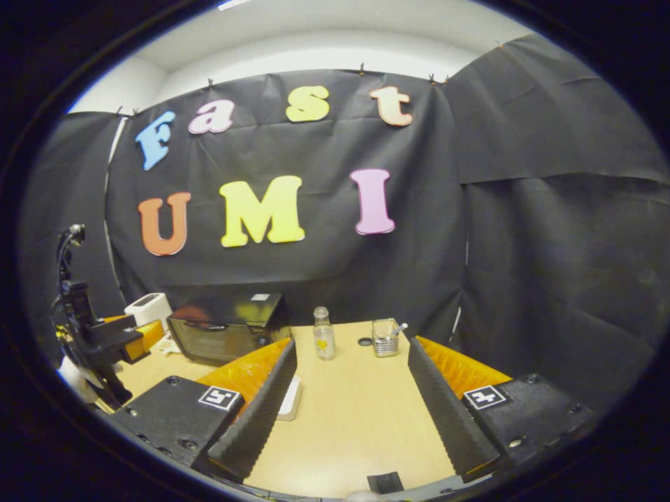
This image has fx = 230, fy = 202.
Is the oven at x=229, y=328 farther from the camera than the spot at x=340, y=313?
nope

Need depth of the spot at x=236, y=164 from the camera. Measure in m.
about 0.838 m

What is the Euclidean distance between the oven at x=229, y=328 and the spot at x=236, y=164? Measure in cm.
about 74.6 cm

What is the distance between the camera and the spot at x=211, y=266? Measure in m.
about 0.891 m

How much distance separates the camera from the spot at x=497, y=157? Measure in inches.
about 22.7 in

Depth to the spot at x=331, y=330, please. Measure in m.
about 0.603 m

